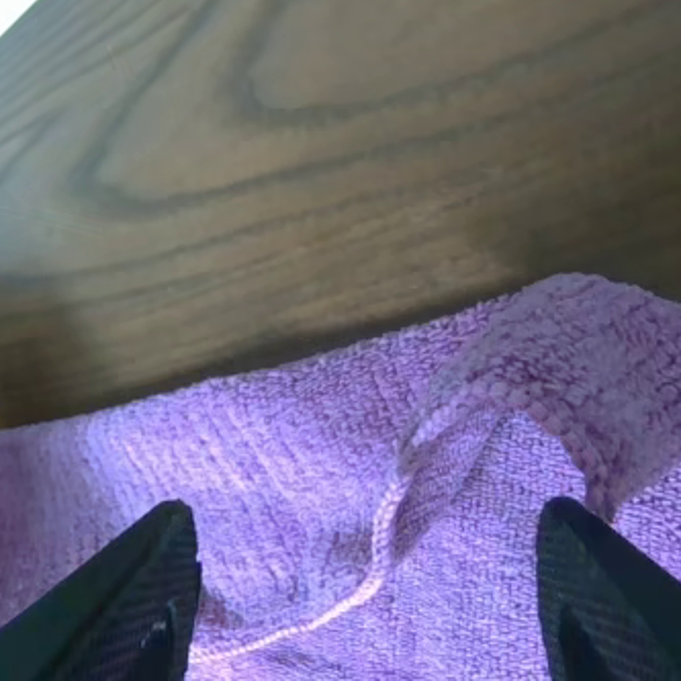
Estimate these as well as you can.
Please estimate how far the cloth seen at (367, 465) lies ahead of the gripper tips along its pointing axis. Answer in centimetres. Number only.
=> 5.6
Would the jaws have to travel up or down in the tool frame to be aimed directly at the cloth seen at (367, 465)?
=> down
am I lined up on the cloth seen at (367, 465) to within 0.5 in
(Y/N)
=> N
